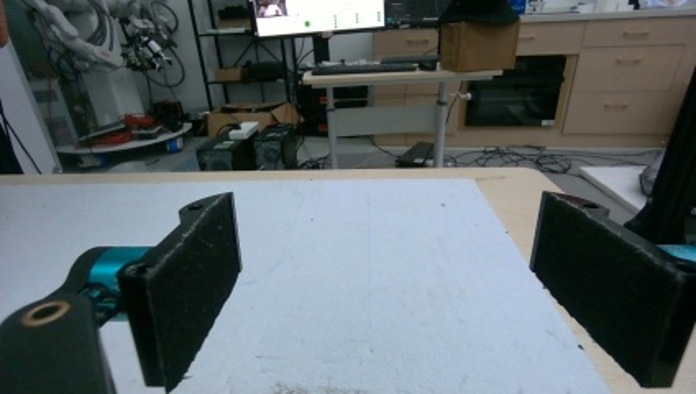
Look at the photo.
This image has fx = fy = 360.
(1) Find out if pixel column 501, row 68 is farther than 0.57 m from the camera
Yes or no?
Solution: Yes.
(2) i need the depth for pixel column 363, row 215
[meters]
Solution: 0.36
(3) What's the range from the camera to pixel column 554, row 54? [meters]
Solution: 2.36
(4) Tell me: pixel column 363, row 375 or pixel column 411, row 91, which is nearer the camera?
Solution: pixel column 363, row 375
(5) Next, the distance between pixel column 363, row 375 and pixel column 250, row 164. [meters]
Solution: 1.68
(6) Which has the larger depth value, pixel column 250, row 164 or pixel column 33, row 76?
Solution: pixel column 33, row 76
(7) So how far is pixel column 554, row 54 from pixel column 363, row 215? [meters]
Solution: 2.60
